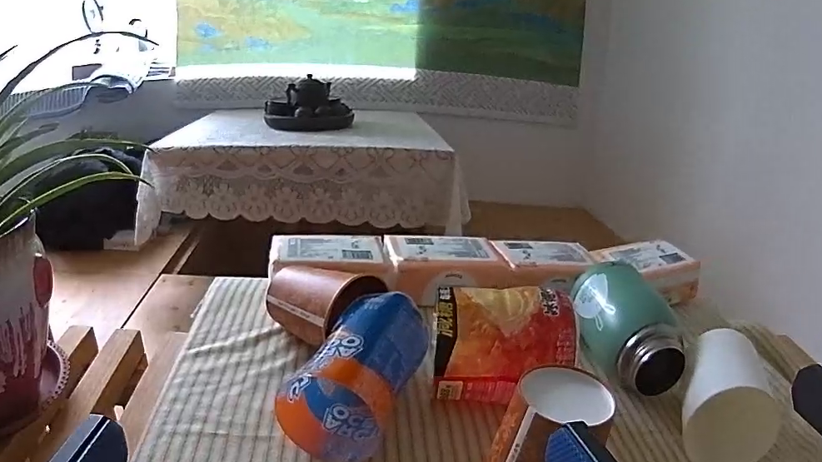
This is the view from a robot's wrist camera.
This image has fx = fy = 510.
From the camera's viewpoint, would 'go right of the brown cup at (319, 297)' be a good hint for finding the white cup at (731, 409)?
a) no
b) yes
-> b
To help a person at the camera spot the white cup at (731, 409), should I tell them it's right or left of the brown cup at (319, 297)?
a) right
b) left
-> a
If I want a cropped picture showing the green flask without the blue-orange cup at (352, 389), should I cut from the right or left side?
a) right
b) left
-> b
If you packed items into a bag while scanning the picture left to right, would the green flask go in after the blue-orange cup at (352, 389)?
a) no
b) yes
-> b
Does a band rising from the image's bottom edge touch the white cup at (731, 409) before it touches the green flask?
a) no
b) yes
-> b
